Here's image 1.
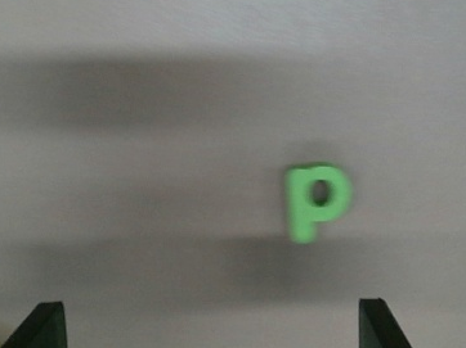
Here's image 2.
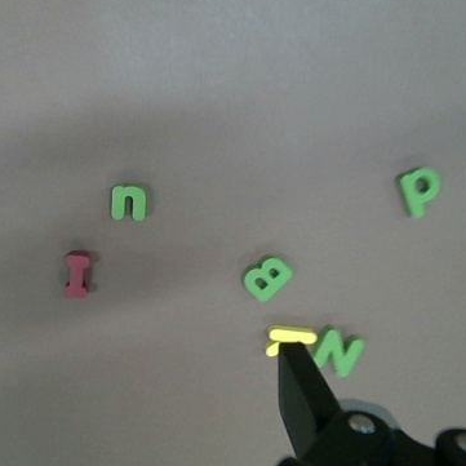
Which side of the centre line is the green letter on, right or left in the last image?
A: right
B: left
B
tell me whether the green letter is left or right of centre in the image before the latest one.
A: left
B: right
B
